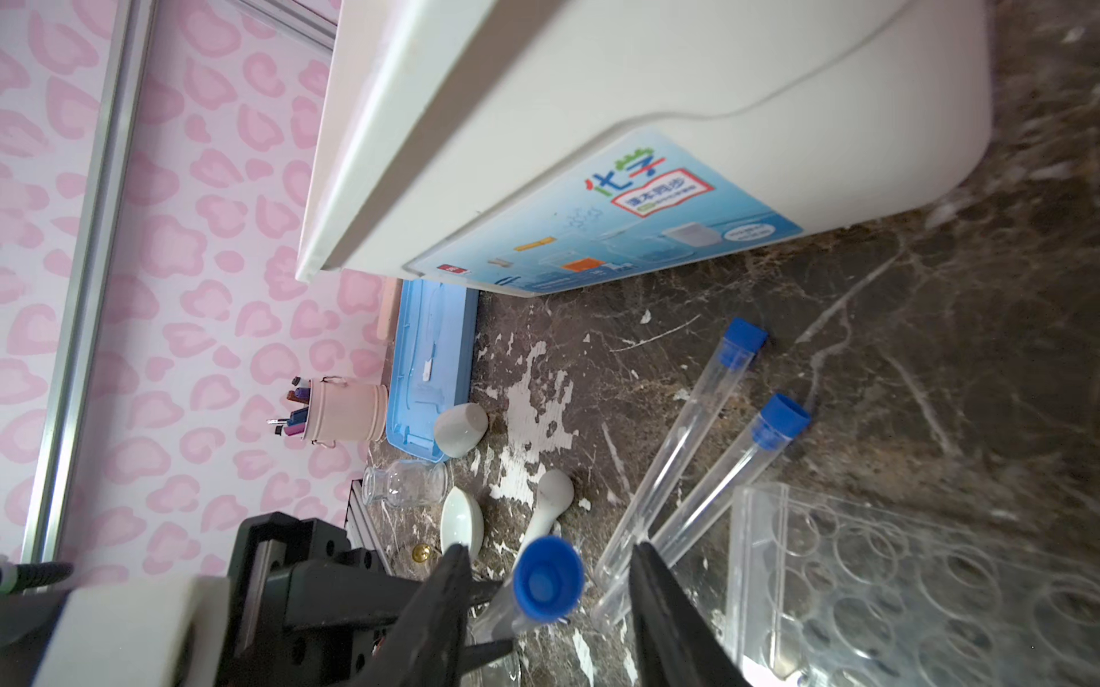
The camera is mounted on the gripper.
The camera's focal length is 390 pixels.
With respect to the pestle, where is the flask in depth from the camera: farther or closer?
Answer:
Farther.
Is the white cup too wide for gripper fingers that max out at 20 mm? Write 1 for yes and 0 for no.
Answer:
1
